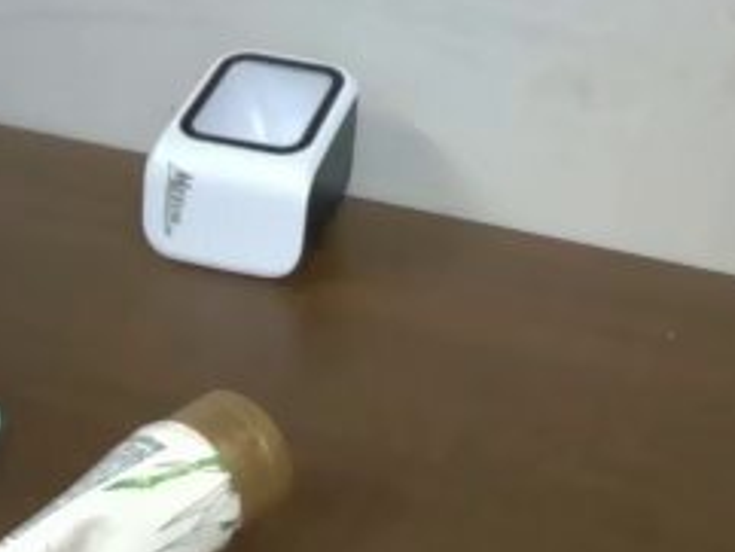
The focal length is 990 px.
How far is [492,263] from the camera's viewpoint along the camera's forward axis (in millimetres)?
584

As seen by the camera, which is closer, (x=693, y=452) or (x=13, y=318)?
(x=693, y=452)

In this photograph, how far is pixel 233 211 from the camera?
1.750 ft

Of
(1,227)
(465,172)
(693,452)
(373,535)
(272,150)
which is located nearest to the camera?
(373,535)

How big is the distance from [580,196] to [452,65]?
0.112m

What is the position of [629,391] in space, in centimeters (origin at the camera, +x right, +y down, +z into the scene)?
(12.8, 5.6, 46.6)

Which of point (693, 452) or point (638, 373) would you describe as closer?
point (693, 452)

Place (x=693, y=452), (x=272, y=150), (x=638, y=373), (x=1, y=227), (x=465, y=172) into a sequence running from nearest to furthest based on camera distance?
(x=693, y=452) → (x=638, y=373) → (x=272, y=150) → (x=1, y=227) → (x=465, y=172)

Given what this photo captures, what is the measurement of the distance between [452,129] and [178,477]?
360 mm

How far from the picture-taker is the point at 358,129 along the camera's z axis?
64.4 centimetres

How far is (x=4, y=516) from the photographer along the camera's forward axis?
14.42 inches

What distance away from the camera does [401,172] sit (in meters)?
0.646

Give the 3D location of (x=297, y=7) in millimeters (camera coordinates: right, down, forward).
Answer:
(-40, -163, 625)

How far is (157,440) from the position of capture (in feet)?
1.066

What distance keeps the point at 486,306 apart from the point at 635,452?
0.459 feet

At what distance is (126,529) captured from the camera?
302 mm

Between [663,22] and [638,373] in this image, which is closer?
[638,373]

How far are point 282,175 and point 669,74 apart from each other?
9.09 inches

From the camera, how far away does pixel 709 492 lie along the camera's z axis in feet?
1.308

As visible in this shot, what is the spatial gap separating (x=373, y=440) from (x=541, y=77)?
10.78 inches

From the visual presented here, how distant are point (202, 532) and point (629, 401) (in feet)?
0.737

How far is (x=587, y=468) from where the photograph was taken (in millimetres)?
408

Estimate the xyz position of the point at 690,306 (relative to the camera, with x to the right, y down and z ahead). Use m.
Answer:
(0.187, 0.017, 0.553)
